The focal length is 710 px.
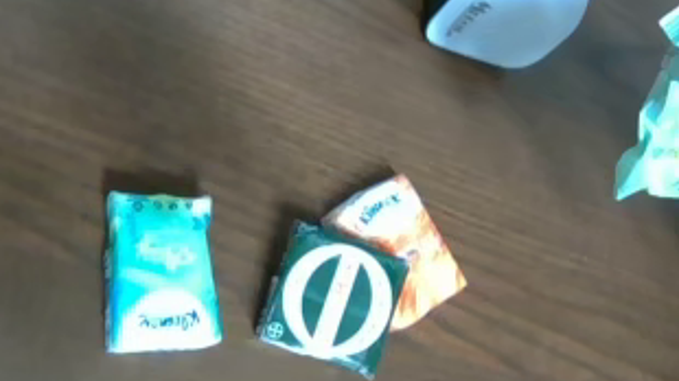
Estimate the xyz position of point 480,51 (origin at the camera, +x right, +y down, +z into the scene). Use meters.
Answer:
(0.090, -0.090, 0.495)

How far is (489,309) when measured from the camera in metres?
0.451

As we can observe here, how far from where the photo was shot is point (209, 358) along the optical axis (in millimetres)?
355

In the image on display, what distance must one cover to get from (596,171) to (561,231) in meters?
0.059

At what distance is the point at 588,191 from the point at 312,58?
218 millimetres

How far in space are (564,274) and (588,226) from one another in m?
0.044

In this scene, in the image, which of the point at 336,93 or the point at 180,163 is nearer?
the point at 180,163

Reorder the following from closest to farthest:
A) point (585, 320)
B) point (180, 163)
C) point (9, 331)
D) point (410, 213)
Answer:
point (9, 331)
point (180, 163)
point (410, 213)
point (585, 320)

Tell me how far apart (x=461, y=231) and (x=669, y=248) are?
180mm

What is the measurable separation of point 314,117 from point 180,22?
0.310 ft

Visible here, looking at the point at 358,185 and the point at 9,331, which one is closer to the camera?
the point at 9,331

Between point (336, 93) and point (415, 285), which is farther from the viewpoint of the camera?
point (336, 93)

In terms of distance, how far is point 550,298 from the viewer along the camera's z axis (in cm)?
47.7

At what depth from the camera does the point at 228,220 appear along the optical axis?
1.254ft

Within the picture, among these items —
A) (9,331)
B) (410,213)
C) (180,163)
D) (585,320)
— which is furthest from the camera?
(585,320)

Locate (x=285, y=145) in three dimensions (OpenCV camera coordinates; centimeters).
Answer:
(-3.2, -2.5, 41.3)

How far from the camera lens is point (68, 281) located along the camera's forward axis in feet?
1.085

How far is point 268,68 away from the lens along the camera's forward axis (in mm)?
422

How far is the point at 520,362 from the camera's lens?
1.479ft

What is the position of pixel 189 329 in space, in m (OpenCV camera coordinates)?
(-0.070, 0.065, 0.322)

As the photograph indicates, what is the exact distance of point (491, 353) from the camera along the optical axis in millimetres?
442

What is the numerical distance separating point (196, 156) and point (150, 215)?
0.214ft

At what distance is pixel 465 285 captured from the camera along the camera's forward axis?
1.465ft
